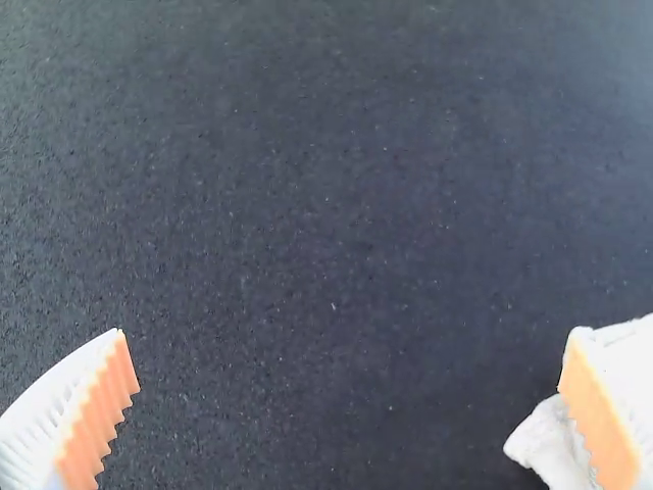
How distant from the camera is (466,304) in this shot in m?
0.248

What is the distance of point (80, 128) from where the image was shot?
0.248 meters

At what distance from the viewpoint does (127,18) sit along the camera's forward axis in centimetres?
29.5

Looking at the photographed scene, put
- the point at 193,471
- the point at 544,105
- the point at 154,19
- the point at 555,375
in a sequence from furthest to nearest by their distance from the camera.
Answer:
1. the point at 544,105
2. the point at 154,19
3. the point at 555,375
4. the point at 193,471

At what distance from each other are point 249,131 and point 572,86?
237 millimetres

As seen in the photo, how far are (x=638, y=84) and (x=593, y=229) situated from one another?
19.6cm

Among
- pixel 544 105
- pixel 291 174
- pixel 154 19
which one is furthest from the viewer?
pixel 544 105

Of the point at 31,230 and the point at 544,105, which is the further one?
the point at 544,105

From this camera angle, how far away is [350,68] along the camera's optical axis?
30.9 cm

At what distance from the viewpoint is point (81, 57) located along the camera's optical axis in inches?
10.69

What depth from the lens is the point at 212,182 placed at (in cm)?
24.9

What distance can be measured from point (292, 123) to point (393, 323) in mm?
115

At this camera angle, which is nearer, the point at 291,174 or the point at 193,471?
the point at 193,471

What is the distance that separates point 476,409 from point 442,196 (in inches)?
4.24

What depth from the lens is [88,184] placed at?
234mm

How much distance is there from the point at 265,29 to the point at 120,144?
121 mm

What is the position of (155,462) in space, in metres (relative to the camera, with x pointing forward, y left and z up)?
(0.184, 0.073, -0.077)

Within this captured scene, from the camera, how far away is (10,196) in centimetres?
22.0

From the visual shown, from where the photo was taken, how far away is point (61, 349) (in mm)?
195

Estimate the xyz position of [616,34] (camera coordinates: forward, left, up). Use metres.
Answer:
(0.437, -0.250, 0.209)

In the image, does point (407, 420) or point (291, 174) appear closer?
point (407, 420)

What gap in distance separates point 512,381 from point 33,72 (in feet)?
0.994

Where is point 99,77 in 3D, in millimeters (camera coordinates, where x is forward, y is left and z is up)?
(267, 139, 98)
